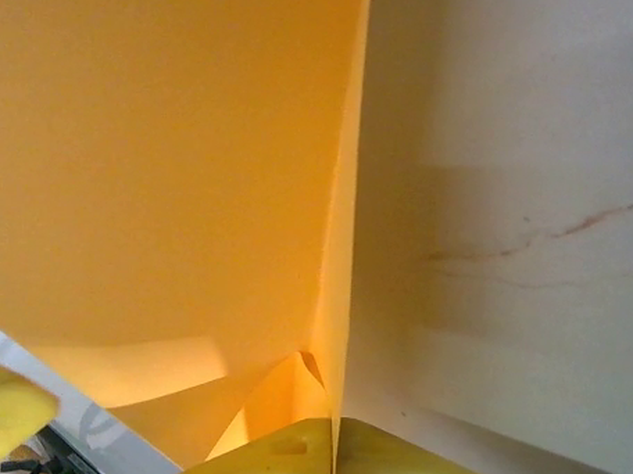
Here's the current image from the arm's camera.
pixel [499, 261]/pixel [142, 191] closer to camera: pixel [499, 261]
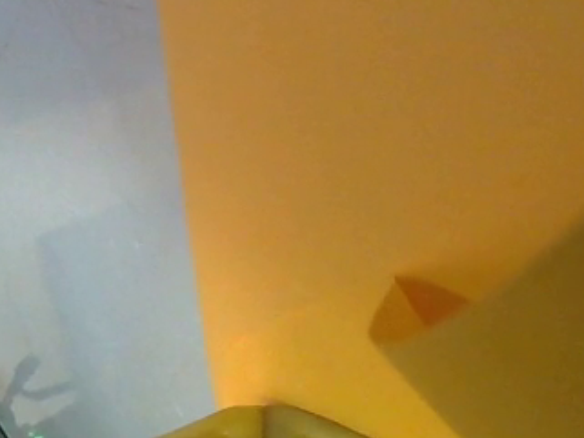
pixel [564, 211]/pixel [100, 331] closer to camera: pixel [564, 211]
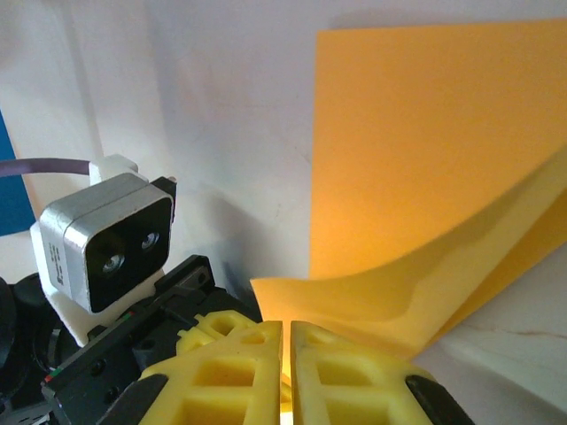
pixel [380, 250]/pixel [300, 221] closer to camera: pixel [380, 250]
